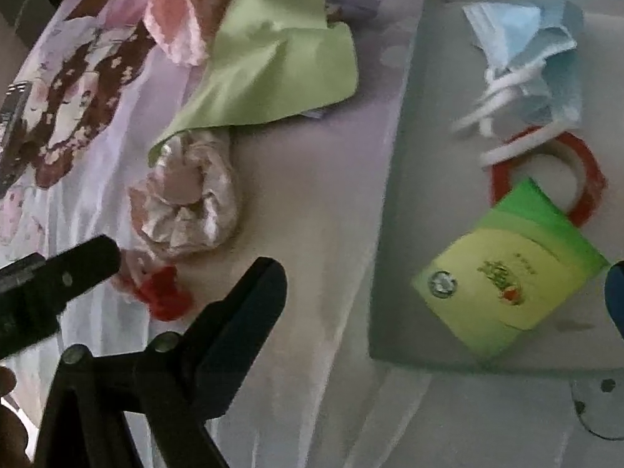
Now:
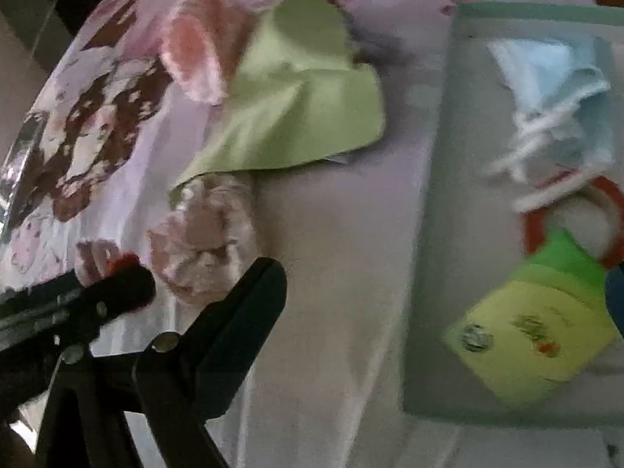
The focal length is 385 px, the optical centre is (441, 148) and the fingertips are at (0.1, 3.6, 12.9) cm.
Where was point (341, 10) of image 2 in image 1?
out of view
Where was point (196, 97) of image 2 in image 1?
[177, 59]
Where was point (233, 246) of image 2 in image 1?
[210, 199]
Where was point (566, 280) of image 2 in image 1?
[531, 228]
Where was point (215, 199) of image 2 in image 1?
[194, 154]
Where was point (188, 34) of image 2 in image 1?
out of view
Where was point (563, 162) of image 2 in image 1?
[531, 118]
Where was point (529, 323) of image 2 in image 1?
[495, 270]
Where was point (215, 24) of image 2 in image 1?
out of view
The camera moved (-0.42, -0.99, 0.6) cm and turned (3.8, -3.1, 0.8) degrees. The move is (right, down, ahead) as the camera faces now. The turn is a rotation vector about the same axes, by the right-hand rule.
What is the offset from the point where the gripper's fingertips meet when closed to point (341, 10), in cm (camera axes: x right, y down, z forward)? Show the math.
In image 1: out of view, so can't triangulate
Estimated depth ≈ 24.6 cm
Right of the camera ≈ -6.9 cm
Down from the camera ≈ -9.5 cm
Offset = (right, down, depth) - fingertips = (-6.9, -9.5, 24.6) - (0.1, 3.6, 12.9) = (-7.0, -13.1, 11.7) cm
If I closed now, would that point be between the fingertips? no
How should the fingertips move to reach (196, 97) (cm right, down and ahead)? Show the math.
In image 1: (177, 59)
Lens distortion: too large to triangulate
Estimated depth ≈ 22.4 cm
Right of the camera ≈ -16.9 cm
Down from the camera ≈ -3.5 cm
Offset = (right, down, depth) - fingertips = (-16.9, -3.5, 22.4) - (0.1, 3.6, 12.9) = (-17.0, -7.1, 9.5) cm
If I closed now, would that point be between the fingertips? no
